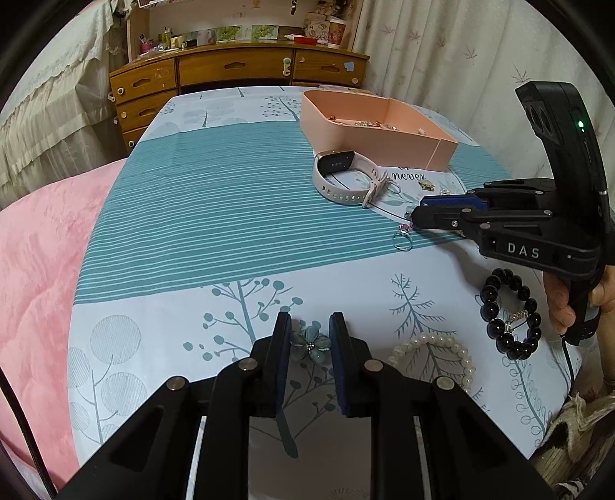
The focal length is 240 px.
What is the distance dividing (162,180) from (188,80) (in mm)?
928

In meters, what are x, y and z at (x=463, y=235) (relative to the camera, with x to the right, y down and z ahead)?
(0.155, -0.025, 0.196)

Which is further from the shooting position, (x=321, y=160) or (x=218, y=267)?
(x=321, y=160)

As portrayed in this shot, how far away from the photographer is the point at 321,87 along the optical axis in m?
0.752

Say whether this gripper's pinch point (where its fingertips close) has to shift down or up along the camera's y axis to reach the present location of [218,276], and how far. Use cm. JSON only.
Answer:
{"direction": "up", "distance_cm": 2.5}

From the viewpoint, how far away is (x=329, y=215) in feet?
0.599

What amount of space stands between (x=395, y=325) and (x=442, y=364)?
4.4cm

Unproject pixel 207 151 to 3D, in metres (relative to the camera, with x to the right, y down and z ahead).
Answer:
(-0.106, -0.118, 0.220)

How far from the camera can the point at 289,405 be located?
106mm

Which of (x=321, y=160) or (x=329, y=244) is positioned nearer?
(x=329, y=244)

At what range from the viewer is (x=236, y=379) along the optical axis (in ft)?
0.231

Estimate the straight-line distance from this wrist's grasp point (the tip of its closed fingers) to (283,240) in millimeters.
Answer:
61

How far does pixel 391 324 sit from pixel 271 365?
8.7 centimetres

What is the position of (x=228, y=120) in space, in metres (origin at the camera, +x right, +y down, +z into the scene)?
(-0.107, -0.193, 0.270)

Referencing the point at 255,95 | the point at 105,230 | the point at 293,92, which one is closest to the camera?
the point at 105,230

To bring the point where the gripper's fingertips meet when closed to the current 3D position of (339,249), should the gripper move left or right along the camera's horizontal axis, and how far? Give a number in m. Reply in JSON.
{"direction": "right", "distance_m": 0.023}

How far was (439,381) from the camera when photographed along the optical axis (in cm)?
6.5

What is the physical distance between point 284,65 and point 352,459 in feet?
3.775

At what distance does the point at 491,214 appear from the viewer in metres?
0.110

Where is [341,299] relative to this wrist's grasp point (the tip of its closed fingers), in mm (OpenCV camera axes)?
(22, -11, 13)

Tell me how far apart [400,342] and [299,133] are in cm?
25.2

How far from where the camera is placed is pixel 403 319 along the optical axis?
14.0 centimetres

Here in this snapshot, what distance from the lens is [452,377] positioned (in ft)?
0.391

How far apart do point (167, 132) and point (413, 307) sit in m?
0.343

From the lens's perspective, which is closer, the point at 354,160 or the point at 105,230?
the point at 105,230

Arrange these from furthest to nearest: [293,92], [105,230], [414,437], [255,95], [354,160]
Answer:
[293,92] → [255,95] → [354,160] → [105,230] → [414,437]

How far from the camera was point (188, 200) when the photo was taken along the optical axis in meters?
0.175
